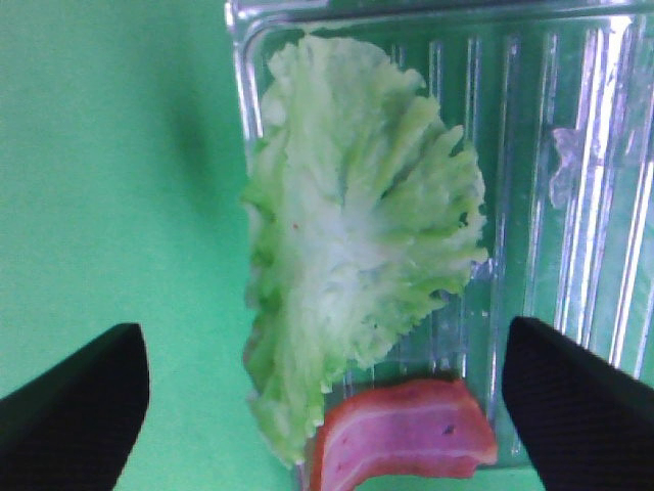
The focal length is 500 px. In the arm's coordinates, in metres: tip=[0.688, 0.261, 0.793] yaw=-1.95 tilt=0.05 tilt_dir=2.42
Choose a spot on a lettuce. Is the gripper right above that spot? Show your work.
Lettuce: at (362, 196)
Going straight down, the gripper lands at: (325, 272)
Gap right in the picture ≈ 0.011 m
Gap up in the picture ≈ 0.021 m
Picture right, in the arm's axes = (cos(yaw), sin(yaw)) = (cos(-1.95), sin(-1.95)) = (-0.370, -0.929)
Picture up, in the arm's axes = (-sin(yaw), cos(yaw)) = (0.929, -0.370)
Move = gap right × picture right + gap up × picture up = 0.011 × (-0.370, -0.929) + 0.021 × (0.929, -0.370) = (0.015, -0.018) m
Goal = tip + move = (0.688, 0.261) + (0.015, -0.018) = (0.703, 0.243) m
Distance to move = √(0.015² + (-0.018)²) = 0.023 m
Lined up (within 0.02 m)? 0.023 ≥ 0.02, so no
